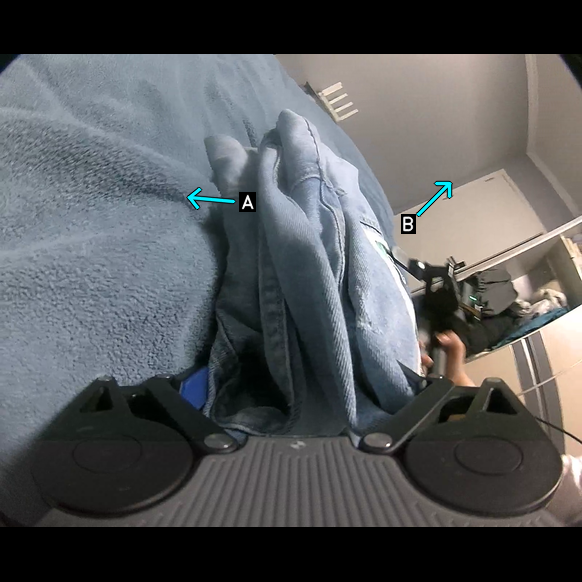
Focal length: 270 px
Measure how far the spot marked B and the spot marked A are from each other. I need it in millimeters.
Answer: 3298 mm
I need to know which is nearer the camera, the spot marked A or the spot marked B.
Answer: The spot marked A
